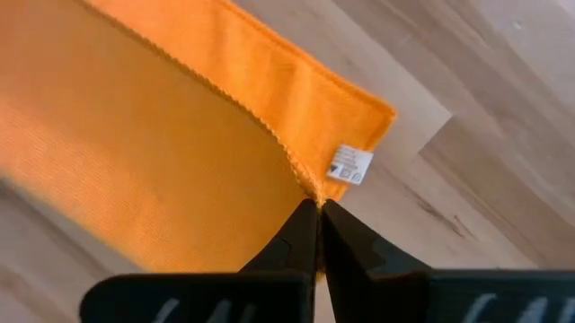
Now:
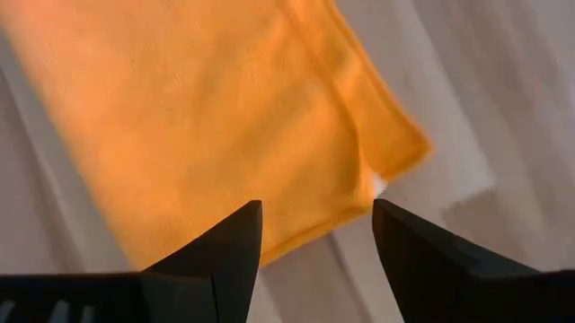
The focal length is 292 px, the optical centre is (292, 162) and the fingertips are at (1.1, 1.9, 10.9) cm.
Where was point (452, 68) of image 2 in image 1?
[382, 35]
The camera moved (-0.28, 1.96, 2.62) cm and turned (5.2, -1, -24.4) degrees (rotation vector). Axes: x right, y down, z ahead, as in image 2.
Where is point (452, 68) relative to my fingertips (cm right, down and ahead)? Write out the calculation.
Match in image 1: (382, 35)
Lens distortion: small
Without the rotation = (382, 35) rotated by (-5.2, 1, 24.4) degrees = (423, 112)
Disparity in y = 112 − 68 = 44 px
Pixels from centre = 112 − 162 = -50 px
Depth = (focal length × move down − pixels from centre × move ahead) / disparity = (292 × 1.96 − (-50) × 2.62) / 44 = (572.32 − (-131)) / 44 = 703.32 / 44 = 16.0 cm
Right of the camera = (x − centre x) × depth / focal length = (452 − 292) × 16.0 / 292 = 8.8 cm
Down from the camera = (y − centre y) × depth / focal length = (68 − 162) × 16.0 / 292 = -5.2 cm
From the fingertips = (right, down, depth) − fingertips = (8.8, -5.2, 16.0) − (1.1, 1.9, 10.9) = (7.7, -7.1, 5.1) cm
Between the fingers? no
